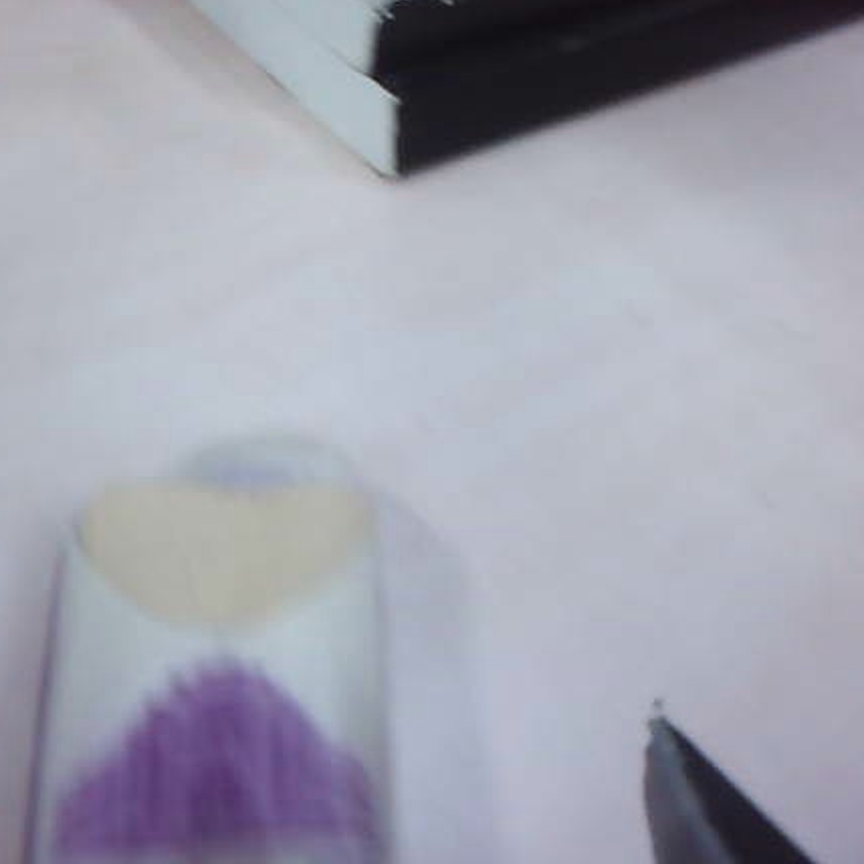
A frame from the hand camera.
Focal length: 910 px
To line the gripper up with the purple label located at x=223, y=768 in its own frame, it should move 12 mm left and 28 mm down.
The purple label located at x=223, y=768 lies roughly 37 mm from the fingertips.
